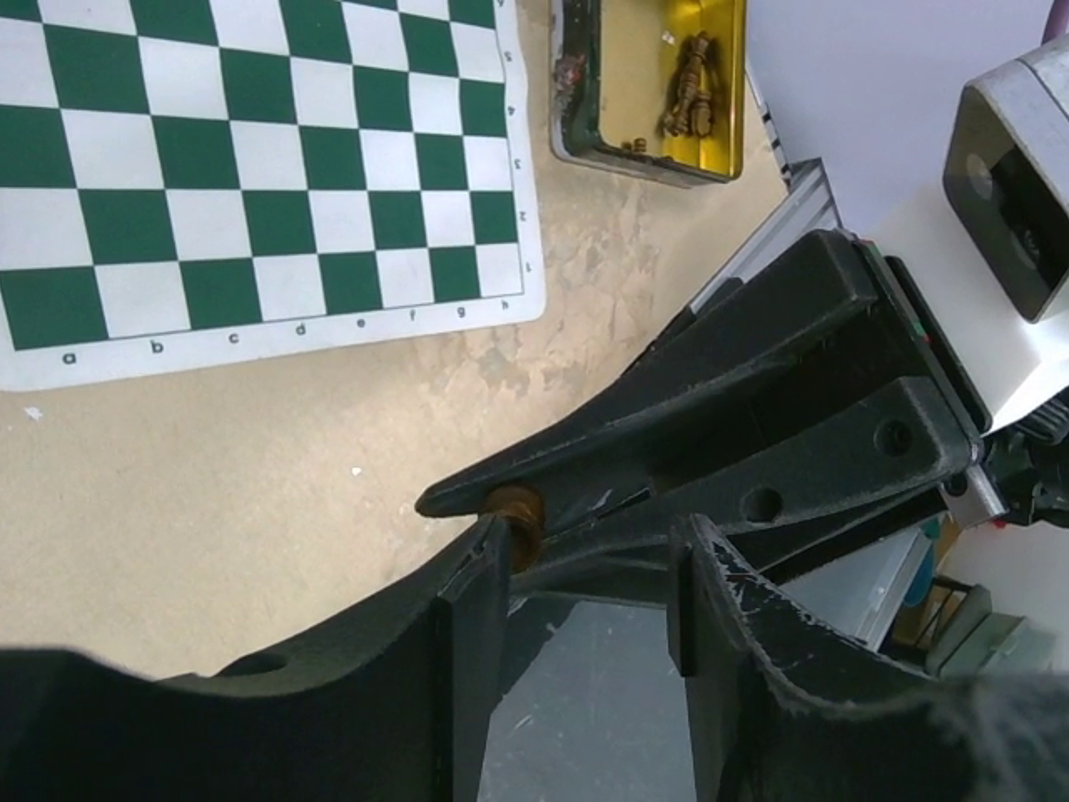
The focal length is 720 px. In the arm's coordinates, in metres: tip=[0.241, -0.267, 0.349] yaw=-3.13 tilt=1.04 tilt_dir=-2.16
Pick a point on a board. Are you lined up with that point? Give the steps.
Board: at (224, 174)
Where the gripper would land if lowered straight down: (190, 436)
Offset right in the image ~ 0.017 m
Offset up in the image ~ 0.144 m
Image right, in the arm's axes = (cos(yaw), sin(yaw)) = (cos(-3.13), sin(-3.13)) = (-1.000, -0.012)
Image up, in the arm's axes = (-sin(yaw), cos(yaw)) = (0.012, -1.000)
Move = offset right * image right + offset up * image up = 0.017 * (-1.000, -0.012) + 0.144 * (0.012, -1.000) = (-0.015, -0.144) m
Target = tip + move = (0.241, -0.267) + (-0.015, -0.144) = (0.226, -0.411) m
Distance to move = sqrt((-0.015)**2 + (-0.144)**2) = 0.145 m
Lined up (within 0.02 m)? 0.145 >= 0.02, so no
